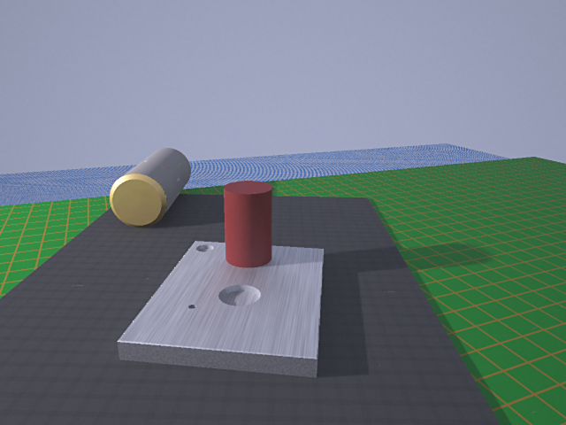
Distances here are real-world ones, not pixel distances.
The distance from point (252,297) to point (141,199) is 17.6cm.
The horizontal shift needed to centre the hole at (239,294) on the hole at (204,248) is 7.9cm.
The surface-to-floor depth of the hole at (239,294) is 0.5cm.
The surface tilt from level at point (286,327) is 0°.
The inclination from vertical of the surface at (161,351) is 0°.
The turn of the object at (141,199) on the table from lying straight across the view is 89°.
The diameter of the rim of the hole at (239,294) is 2.7cm.
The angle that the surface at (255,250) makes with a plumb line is 0°.
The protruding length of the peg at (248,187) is 5.5cm.
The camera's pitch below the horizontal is 19°.
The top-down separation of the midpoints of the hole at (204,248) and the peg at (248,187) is 4.0cm.
